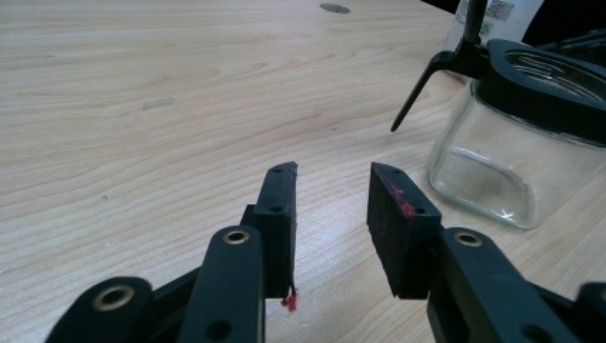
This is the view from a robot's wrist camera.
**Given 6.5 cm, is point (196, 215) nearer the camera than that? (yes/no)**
no

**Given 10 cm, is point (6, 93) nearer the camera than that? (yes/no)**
no

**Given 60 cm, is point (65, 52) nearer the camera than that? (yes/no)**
yes

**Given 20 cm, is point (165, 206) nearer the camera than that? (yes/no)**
yes

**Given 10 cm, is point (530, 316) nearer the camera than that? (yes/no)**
yes

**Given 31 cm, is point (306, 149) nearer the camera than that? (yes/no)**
yes

